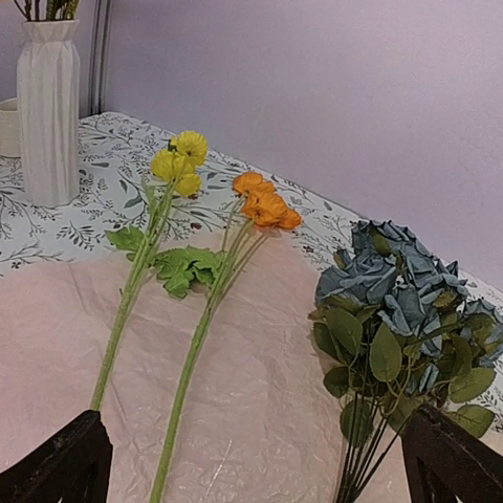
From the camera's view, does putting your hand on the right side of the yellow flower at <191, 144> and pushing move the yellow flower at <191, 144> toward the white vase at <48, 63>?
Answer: yes
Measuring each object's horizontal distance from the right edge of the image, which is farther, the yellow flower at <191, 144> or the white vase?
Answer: the white vase
